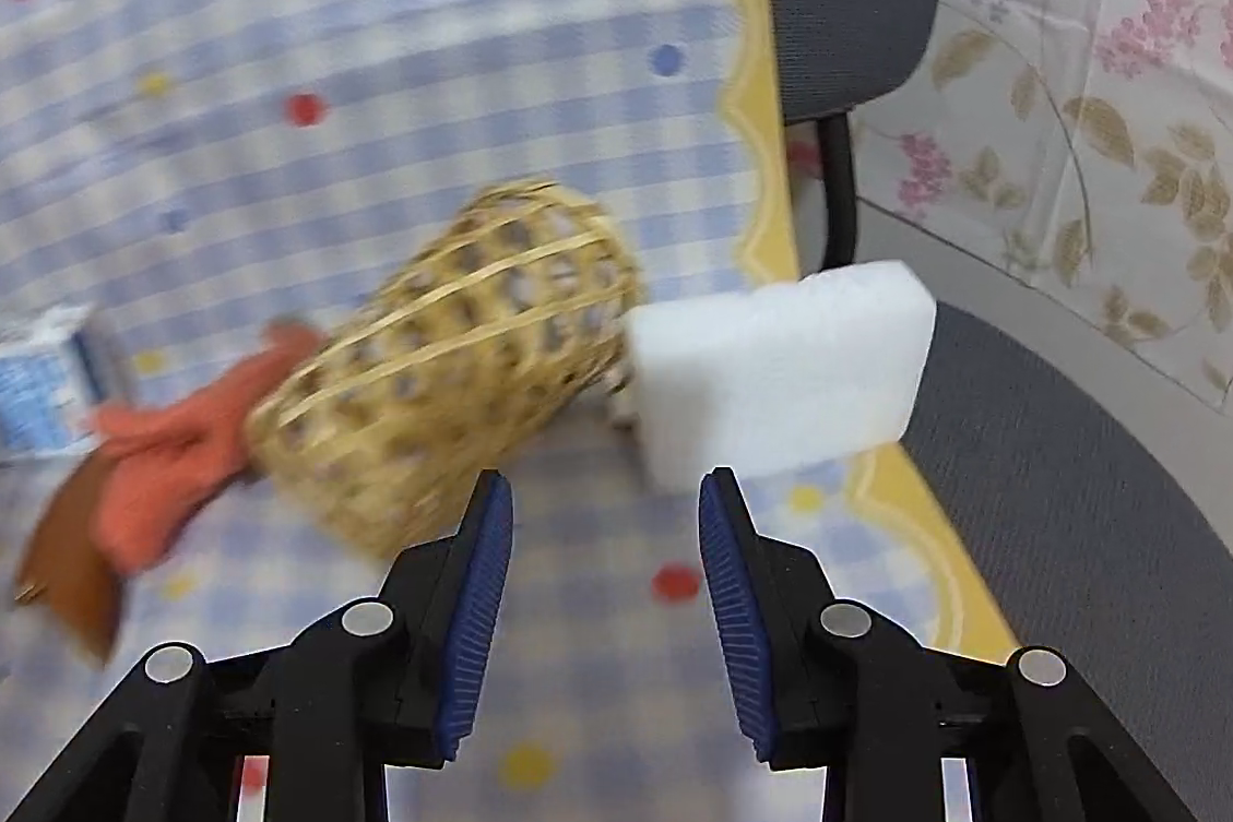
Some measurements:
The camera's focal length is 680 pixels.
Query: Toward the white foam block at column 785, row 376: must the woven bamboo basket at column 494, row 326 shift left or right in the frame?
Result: right
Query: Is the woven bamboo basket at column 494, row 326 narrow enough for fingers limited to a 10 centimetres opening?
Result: yes
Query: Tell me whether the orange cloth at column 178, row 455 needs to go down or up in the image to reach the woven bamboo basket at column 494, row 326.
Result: up
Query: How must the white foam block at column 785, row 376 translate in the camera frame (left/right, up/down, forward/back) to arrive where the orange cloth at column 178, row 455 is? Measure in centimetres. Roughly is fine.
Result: left 21 centimetres; down 3 centimetres; back 1 centimetre
